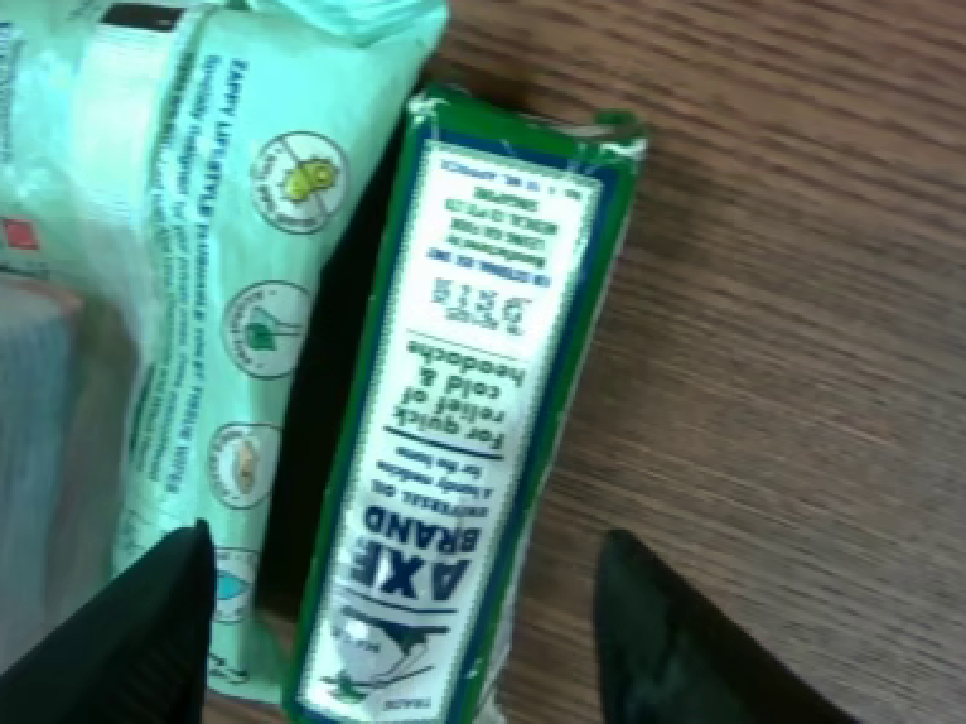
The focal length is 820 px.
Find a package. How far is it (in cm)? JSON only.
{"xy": [515, 182], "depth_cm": 10.4}
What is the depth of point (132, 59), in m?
0.103
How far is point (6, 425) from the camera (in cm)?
10.3
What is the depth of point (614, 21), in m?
0.128
